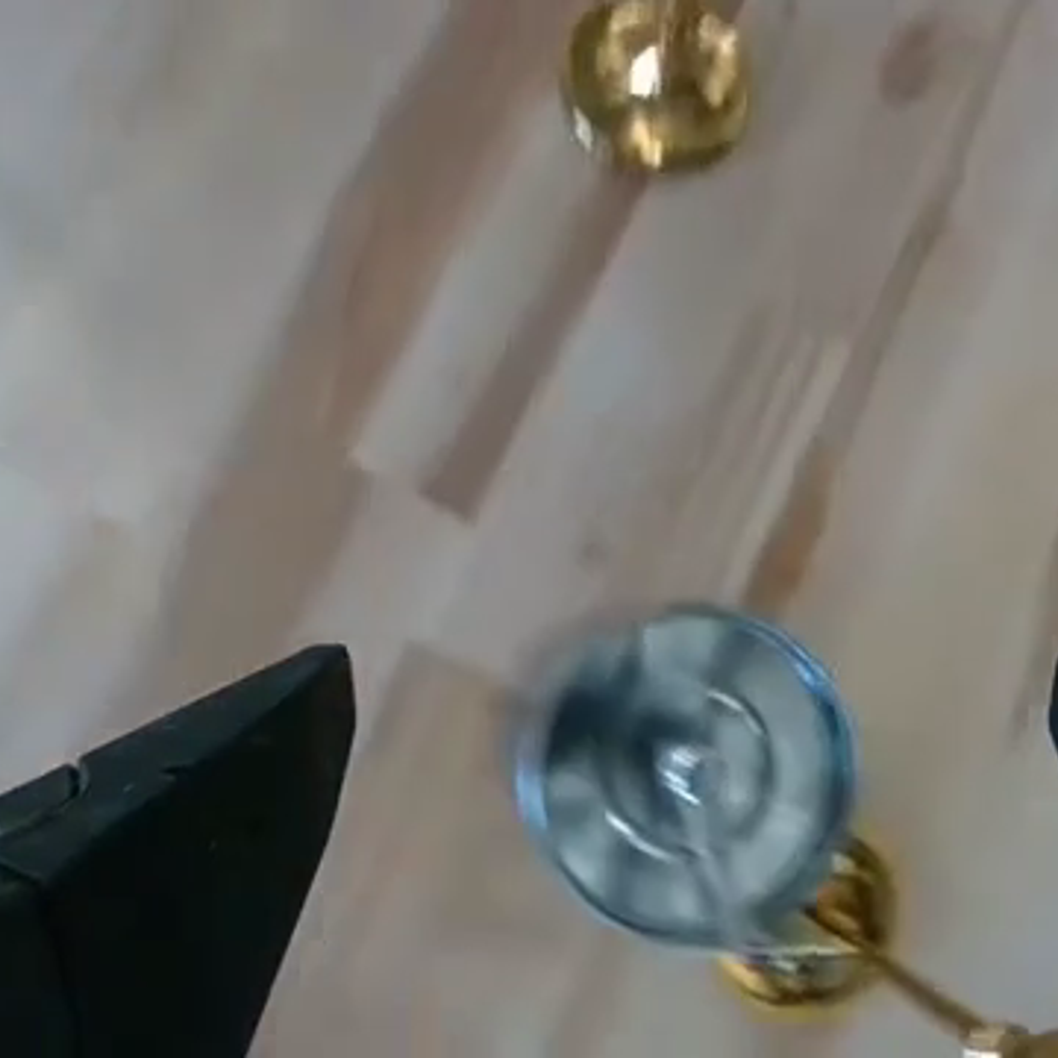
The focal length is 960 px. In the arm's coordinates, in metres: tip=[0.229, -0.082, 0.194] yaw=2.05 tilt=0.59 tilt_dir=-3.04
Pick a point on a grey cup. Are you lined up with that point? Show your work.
Grey cup: pixel (686, 771)
Going straight down, the gripper lands at: (538, 715)
Error right in the picture ≈ 0.034 m
Error up in the picture ≈ -0.012 m
Picture right, in the arm's axes = (cos(yaw), sin(yaw)) = (cos(2.05), sin(2.05)) = (-0.461, 0.887)
Picture up, in the arm's axes = (-sin(yaw), cos(yaw)) = (-0.887, -0.461)
Move = error right × picture right + error up × picture up = 0.034 × (-0.461, 0.887) + (-0.012) × (-0.887, -0.461) = (-0.005, 0.036) m
Goal = tip + move = (0.229, -0.082) + (-0.005, 0.036) = (0.224, -0.046) m
Length of the move = √((-0.005)² + 0.036²) = 0.036 m
Lined up (within 0.02 m)? 0.036 ≥ 0.02, so no
